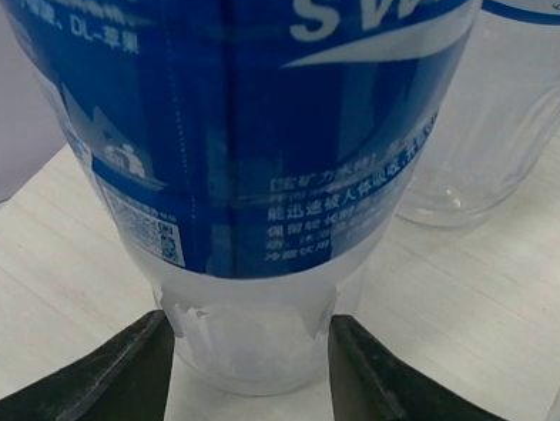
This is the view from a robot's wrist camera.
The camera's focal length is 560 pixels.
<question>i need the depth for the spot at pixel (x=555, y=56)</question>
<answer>13 cm</answer>
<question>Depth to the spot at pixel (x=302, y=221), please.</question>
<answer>8 cm</answer>
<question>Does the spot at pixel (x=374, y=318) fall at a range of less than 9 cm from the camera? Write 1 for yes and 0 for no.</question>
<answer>0</answer>
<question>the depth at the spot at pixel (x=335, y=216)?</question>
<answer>8 cm</answer>
